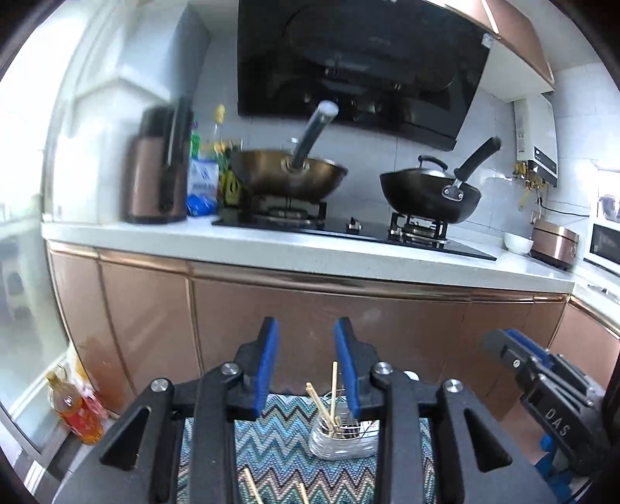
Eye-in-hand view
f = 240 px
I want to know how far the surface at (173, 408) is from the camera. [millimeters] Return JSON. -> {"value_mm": 62}
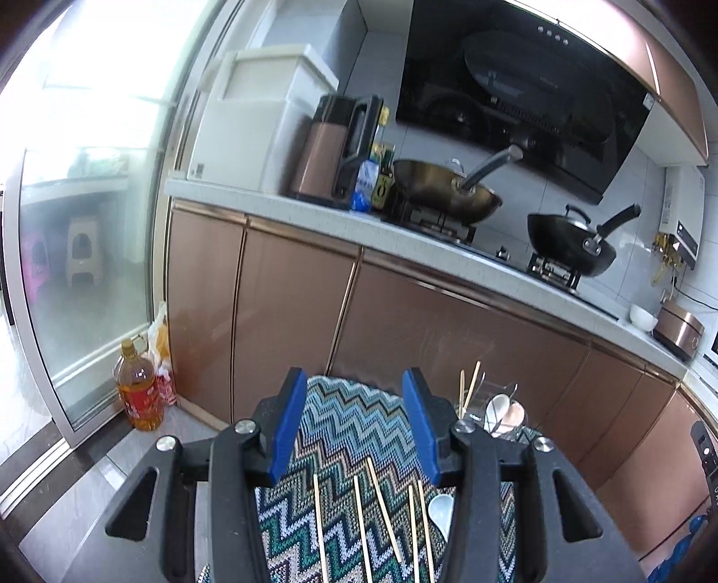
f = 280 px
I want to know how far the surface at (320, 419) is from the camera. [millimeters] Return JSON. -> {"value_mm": 456}
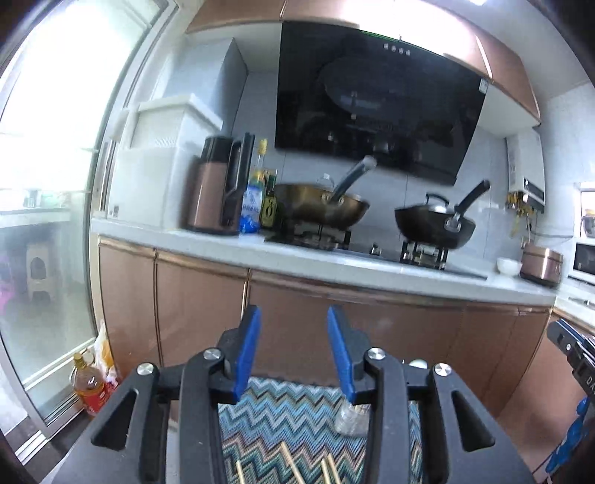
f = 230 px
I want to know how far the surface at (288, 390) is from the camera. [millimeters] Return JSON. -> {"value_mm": 489}
